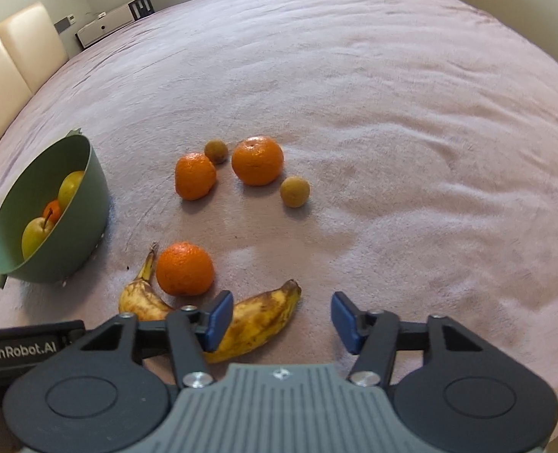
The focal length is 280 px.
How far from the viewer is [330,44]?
40.6 centimetres

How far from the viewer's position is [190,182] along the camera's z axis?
25.0 centimetres

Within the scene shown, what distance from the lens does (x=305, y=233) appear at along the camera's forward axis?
22.5 centimetres

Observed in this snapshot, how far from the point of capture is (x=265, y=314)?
6.72 inches

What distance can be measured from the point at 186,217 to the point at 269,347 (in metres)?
0.14

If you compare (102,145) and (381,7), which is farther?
(381,7)

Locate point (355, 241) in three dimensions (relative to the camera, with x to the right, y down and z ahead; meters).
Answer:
(0.058, 0.012, 0.213)

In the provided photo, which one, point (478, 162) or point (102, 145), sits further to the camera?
point (102, 145)

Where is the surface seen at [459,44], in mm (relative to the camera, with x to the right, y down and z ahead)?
(337, -346, 376)

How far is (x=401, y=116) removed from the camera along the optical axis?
0.28 m

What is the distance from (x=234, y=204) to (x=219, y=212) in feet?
0.05

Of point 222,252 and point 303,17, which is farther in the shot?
point 303,17

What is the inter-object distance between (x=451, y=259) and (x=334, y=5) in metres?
0.71

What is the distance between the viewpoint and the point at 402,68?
0.33m

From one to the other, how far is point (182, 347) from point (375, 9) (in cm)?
76.2

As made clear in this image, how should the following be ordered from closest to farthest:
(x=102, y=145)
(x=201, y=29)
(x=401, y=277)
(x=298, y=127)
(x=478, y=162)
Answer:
(x=401, y=277)
(x=478, y=162)
(x=298, y=127)
(x=102, y=145)
(x=201, y=29)

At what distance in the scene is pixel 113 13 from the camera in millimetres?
1231

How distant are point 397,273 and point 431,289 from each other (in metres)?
0.03

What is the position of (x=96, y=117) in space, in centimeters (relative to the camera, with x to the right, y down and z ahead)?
(-36.5, -21.9, 45.7)

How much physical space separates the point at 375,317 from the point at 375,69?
361 mm

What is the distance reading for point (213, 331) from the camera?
9.7 cm

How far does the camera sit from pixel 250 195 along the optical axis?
10.02 inches

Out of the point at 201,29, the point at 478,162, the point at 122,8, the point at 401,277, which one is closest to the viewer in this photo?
the point at 401,277
